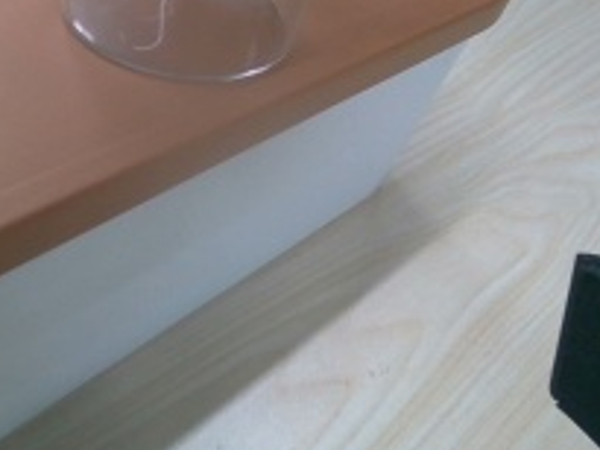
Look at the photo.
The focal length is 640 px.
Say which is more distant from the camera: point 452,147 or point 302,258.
point 452,147
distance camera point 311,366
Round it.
about 8 inches
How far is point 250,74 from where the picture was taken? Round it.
about 6 inches
